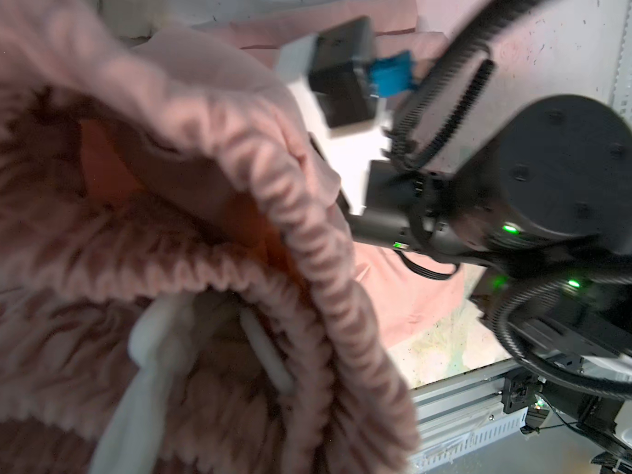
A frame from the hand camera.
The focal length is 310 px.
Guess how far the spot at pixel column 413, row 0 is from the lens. It's roughly 32.8 cm from the lens.
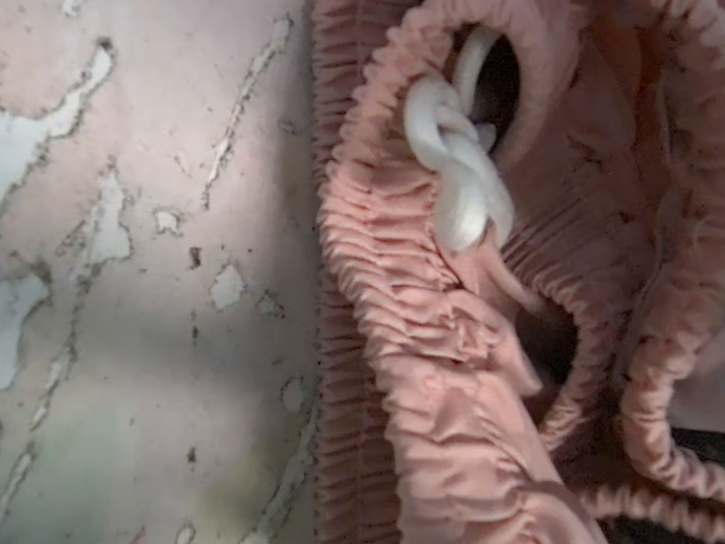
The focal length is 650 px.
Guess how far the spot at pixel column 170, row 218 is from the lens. It's roughly 11.3 cm from the lens.
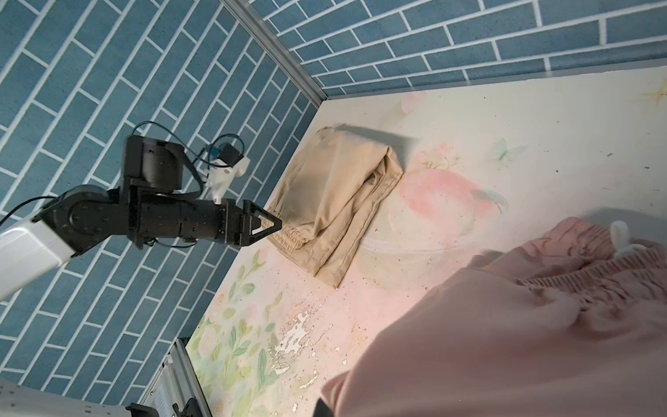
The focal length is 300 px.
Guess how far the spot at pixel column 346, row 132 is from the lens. It's roughly 60.0 cm from the lens.
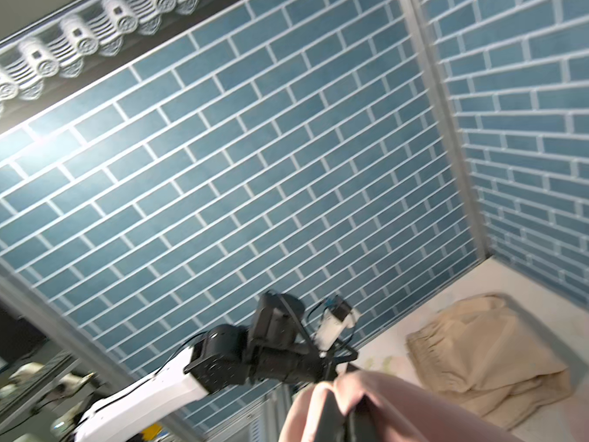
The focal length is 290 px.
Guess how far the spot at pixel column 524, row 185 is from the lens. It's roughly 59.2 cm from the lens.
